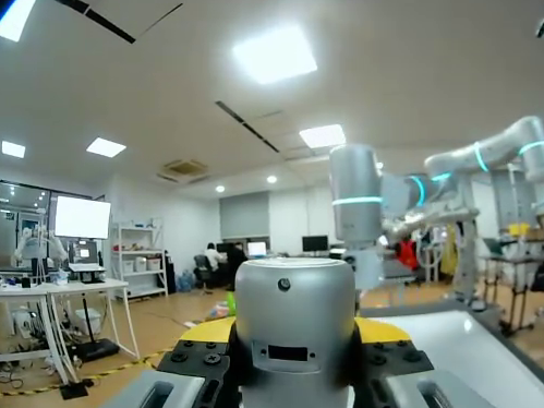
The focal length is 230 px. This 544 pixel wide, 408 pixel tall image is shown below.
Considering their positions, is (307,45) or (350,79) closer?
(307,45)

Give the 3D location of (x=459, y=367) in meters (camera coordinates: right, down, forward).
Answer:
(0.332, 0.295, 0.232)

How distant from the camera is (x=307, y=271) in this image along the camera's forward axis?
7.6 centimetres

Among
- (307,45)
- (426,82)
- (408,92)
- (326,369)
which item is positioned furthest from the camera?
(408,92)

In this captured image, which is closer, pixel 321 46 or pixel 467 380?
pixel 467 380

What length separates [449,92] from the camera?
192.1 centimetres

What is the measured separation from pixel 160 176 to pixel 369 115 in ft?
13.611

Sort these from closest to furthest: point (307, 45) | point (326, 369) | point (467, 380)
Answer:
point (326, 369) → point (467, 380) → point (307, 45)

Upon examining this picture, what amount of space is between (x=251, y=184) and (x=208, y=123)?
2.493 m

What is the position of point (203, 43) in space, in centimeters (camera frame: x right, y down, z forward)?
(-63.5, -139.1, 158.3)

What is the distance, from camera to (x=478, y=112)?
6.890 feet

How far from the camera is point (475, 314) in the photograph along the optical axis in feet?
1.375

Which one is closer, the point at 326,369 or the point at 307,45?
the point at 326,369

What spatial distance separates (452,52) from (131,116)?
12.058ft

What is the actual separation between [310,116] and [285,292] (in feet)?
10.012

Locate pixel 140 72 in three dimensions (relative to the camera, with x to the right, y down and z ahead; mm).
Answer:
(-1355, -1321, 1761)

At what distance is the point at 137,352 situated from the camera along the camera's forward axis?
1501mm

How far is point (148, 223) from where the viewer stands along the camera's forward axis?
182.19 inches

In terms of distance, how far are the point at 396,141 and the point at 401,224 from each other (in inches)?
98.90

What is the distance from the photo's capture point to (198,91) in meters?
2.239

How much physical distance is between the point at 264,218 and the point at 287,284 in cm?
541.3

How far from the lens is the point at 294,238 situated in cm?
511.0

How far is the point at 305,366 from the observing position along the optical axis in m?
0.067
